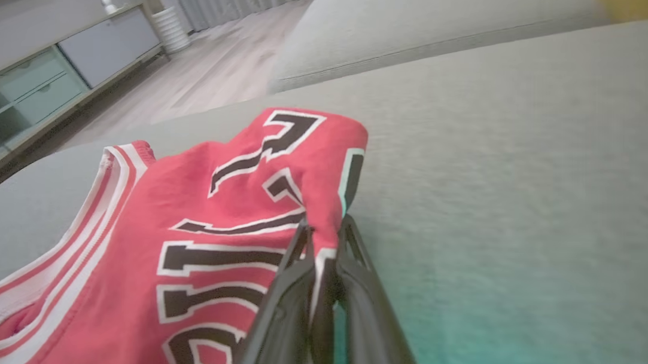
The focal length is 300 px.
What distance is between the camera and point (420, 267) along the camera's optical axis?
0.126m

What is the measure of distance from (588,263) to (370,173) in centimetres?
10.8

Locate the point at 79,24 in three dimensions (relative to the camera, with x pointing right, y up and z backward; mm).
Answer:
(-1859, 1203, -2237)

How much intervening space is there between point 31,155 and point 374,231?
2454 mm

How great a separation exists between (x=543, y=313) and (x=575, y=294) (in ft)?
0.047

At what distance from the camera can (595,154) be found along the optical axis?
0.145m

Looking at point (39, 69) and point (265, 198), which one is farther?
point (39, 69)

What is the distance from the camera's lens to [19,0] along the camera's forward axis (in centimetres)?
187.5

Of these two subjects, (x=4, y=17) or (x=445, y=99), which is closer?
(x=445, y=99)

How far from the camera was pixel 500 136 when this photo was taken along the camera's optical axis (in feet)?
0.568

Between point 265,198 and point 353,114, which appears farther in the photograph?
point 353,114

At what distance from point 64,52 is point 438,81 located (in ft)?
8.029

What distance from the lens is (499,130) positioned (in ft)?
0.582

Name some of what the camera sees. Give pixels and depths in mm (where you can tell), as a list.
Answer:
- garment (198, 242)
- low cabinet (48, 69): 1740 mm

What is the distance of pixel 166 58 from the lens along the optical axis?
284.6 centimetres

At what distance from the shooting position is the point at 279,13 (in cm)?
291.9

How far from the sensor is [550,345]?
0.094 metres

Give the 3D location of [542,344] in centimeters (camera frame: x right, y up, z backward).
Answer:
(7.5, -5.5, -9.5)
